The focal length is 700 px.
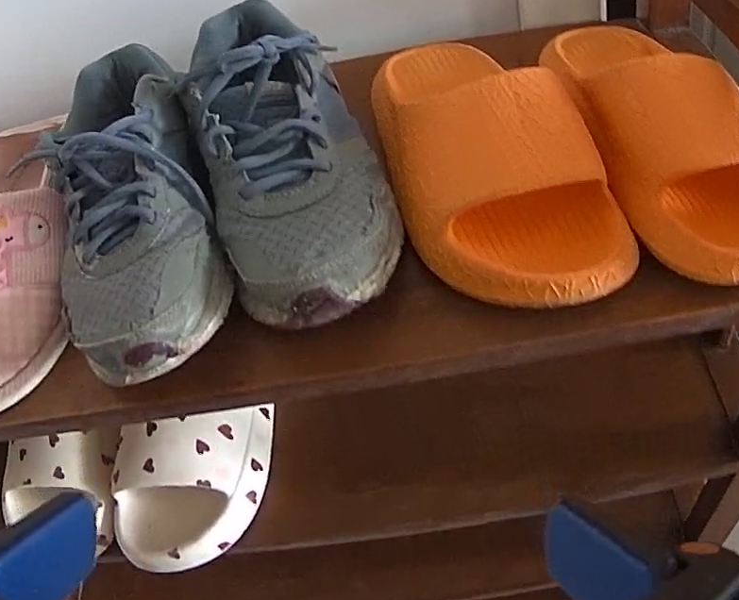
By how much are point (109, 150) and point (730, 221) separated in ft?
1.074

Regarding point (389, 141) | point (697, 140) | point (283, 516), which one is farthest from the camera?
point (283, 516)

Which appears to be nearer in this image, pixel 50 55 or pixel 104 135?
pixel 104 135

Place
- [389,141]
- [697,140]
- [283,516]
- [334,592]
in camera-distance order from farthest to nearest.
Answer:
1. [334,592]
2. [283,516]
3. [389,141]
4. [697,140]

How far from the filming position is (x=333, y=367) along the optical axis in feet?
1.144

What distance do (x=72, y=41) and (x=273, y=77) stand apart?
0.843ft

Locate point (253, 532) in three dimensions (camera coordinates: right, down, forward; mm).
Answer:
(-87, 174, 506)

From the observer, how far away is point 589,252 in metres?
0.330

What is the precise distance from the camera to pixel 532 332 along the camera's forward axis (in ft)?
1.109

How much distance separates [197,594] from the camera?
646 mm

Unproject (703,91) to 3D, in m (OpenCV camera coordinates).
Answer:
(0.179, -0.113, 0.337)

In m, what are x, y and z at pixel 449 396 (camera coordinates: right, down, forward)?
(0.063, 0.075, 0.545)

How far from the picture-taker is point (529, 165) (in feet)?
1.106

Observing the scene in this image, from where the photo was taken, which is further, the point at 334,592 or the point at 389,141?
the point at 334,592

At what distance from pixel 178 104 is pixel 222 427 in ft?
0.781

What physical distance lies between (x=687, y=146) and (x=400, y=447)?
12.10 inches

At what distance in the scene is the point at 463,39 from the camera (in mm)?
530

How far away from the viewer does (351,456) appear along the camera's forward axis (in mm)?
528

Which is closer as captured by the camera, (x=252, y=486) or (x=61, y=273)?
(x=61, y=273)

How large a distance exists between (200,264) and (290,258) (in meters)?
0.052

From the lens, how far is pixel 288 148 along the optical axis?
37.2cm

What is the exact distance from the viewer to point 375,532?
485mm

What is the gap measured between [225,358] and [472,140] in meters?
0.170
